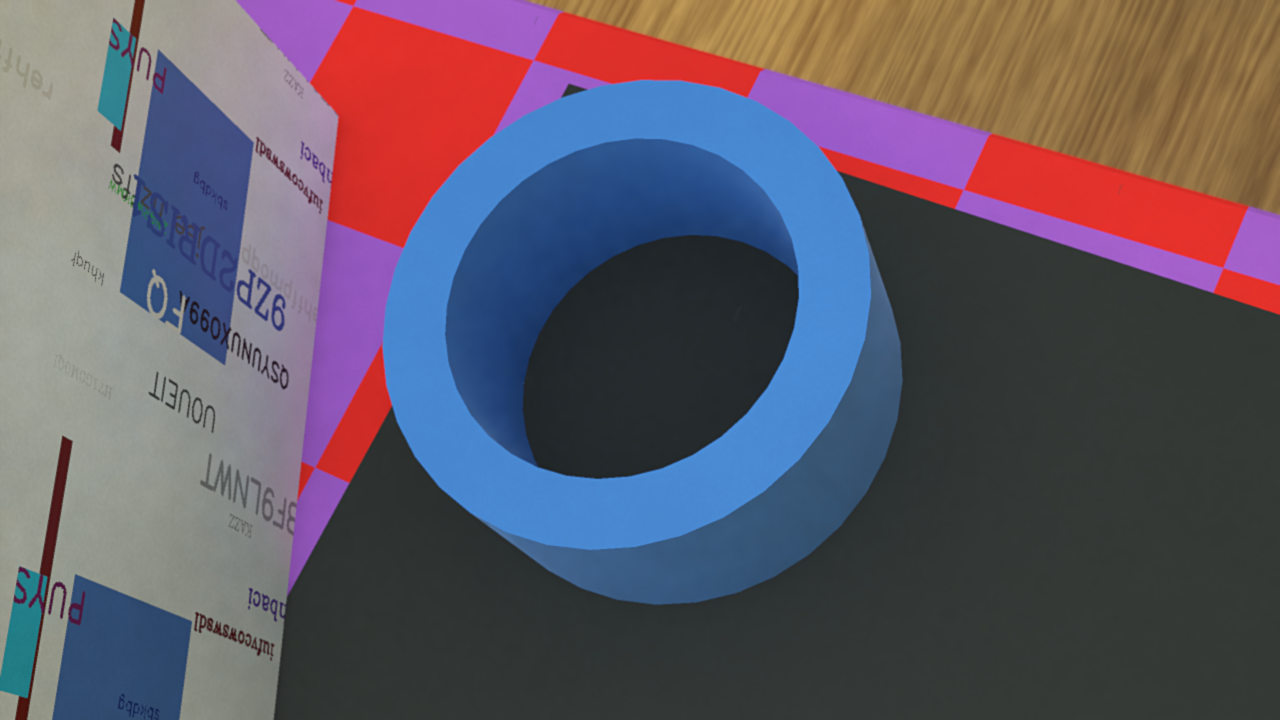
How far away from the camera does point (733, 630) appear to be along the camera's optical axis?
344mm

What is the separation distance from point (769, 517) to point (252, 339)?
0.13 meters

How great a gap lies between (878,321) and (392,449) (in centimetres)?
12.9

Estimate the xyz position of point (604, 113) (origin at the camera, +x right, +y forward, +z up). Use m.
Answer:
(-0.008, 0.344, 0.053)

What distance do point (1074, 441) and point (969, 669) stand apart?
0.176ft

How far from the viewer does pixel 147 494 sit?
0.32 meters

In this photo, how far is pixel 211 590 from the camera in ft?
1.13

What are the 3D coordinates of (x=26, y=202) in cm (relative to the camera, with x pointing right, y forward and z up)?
(-11.4, 29.4, 2.9)

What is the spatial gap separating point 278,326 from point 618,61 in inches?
4.30

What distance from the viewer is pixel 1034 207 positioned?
0.36 meters

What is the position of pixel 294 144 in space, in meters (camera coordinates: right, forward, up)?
(-0.087, 0.399, 0.054)

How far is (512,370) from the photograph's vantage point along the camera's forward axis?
37.4 centimetres

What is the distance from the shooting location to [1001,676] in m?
0.33

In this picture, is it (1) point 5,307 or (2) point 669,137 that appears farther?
(2) point 669,137

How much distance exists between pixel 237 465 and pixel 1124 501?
0.19 meters

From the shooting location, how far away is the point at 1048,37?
1280 millimetres

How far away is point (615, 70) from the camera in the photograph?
0.41 metres

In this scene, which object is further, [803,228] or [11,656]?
[803,228]

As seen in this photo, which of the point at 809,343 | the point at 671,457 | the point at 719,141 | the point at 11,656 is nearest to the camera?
the point at 11,656

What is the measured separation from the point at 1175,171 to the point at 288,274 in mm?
964

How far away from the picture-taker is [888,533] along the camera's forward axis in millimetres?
343

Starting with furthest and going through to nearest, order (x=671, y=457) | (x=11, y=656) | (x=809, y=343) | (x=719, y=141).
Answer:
(x=671, y=457)
(x=719, y=141)
(x=809, y=343)
(x=11, y=656)

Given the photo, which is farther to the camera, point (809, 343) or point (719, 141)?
point (719, 141)
